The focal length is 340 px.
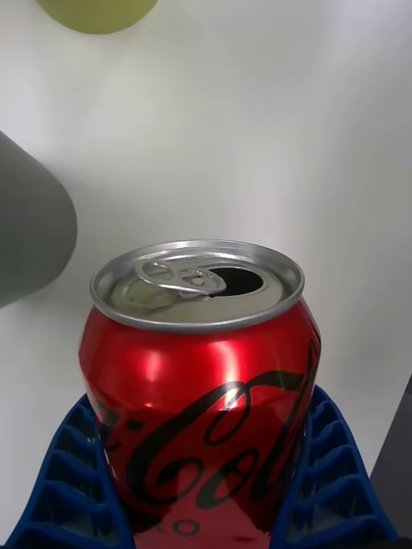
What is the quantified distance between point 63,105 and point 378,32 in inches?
14.60

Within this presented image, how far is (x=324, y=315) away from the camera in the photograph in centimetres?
40.6

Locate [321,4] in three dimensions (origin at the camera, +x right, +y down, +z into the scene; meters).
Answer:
(0.134, -0.311, 0.383)

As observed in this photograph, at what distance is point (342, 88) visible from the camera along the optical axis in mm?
390

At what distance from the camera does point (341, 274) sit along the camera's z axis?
0.40 meters

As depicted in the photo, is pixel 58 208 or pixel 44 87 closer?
pixel 58 208

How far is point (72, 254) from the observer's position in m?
0.39

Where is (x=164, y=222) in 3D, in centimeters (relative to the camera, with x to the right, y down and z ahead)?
(-4.7, -6.2, 39.0)

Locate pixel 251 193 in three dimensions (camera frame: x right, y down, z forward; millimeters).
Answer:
(55, -97, 393)

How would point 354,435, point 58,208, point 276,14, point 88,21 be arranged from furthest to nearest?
1. point 354,435
2. point 276,14
3. point 88,21
4. point 58,208

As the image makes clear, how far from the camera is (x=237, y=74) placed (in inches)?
15.08

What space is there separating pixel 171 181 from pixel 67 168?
0.387 ft

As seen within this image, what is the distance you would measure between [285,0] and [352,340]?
1.322ft

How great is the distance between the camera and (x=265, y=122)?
0.39 meters

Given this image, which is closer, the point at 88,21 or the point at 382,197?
the point at 88,21

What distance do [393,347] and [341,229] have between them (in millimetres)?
161

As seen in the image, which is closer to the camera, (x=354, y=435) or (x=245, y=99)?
(x=245, y=99)

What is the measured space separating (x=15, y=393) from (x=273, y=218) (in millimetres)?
366

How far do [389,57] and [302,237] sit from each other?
0.761 feet

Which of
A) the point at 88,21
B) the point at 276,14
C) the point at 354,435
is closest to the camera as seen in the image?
the point at 88,21

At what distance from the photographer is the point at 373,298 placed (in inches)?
16.06

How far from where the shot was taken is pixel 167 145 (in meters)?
0.38

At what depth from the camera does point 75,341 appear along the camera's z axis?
39.3 cm
